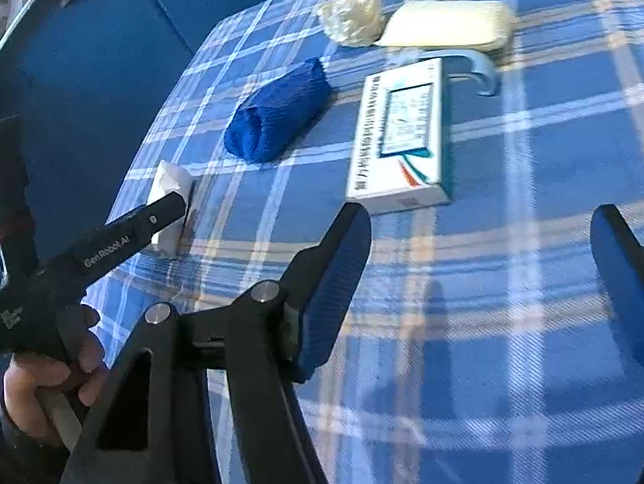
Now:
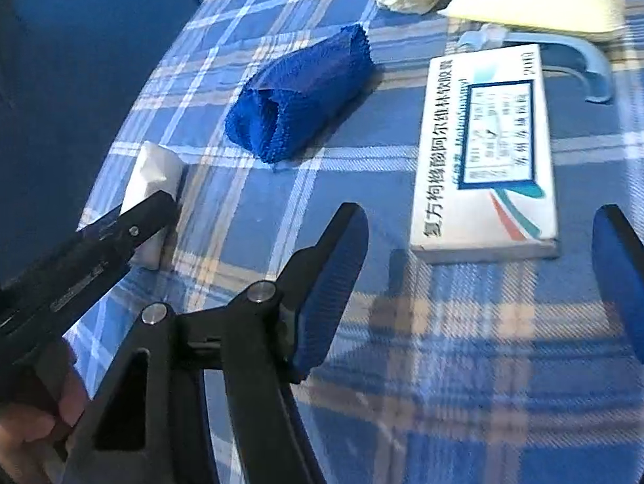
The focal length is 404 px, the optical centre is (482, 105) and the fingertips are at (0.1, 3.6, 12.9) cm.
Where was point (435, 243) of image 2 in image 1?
[361, 194]
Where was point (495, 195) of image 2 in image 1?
[401, 159]
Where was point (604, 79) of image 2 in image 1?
[489, 77]
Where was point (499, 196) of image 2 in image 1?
[403, 159]
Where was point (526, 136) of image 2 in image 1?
[424, 119]
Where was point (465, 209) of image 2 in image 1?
[382, 171]
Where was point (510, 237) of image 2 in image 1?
[409, 185]
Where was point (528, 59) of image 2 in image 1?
[431, 68]
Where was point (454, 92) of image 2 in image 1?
[380, 97]
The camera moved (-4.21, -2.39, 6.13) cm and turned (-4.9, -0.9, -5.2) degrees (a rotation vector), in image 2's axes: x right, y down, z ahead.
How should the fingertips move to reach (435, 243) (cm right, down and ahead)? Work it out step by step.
Match in image 1: (361, 194)
Lens distortion: small
With the camera's turn undone = (361, 194) rotated by (4.9, 0.9, 5.2) degrees = (364, 147)
Disparity in y = 147 - 243 = -96 px
Pixels from centre = 147 - 105 = 42 px
Depth = (focal length * move down - pixels from centre * move ahead) / disparity = (404 * (-2.39) - 42 * 6.13) / (-96) = (-965.56 - 257.46) / (-96) = -1223.02 / (-96) = 12.7 cm
Right of the camera ~ -1.6 cm
Down from the camera ~ 4.5 cm
Offset = (right, down, depth) - fingertips = (-1.6, 4.5, 12.7) - (0.1, 3.6, 12.9) = (-1.7, 0.9, -0.2) cm
Between the fingers? yes
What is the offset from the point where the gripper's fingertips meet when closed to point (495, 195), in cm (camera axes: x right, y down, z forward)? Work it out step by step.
Match in image 1: (401, 159)
Lens distortion: small
With the camera's turn undone = (401, 159) rotated by (4.9, 0.9, 5.2) degrees = (405, 117)
Disparity in x = 405 - 495 = -90 px
Pixels from centre = 405 - 482 = -77 px
Depth = (focal length * move right - pixels from centre * move ahead) / disparity = (404 * (-4.21) - (-77) * 6.13) / (-90) = (-1700.84 - (-472.01)) / (-90) = -1228.83 / (-90) = 13.7 cm
Right of the camera = (x - centre x) * depth / focal length = (495 - 482) * 13.7 / 404 = 0.4 cm
Down from the camera = (y - centre y) * depth / focal length = (195 - 105) * 13.7 / 404 = 3.1 cm
Offset = (right, down, depth) - fingertips = (0.4, 3.1, 13.7) - (0.1, 3.6, 12.9) = (0.3, -0.5, 0.8) cm
Between the fingers? maybe
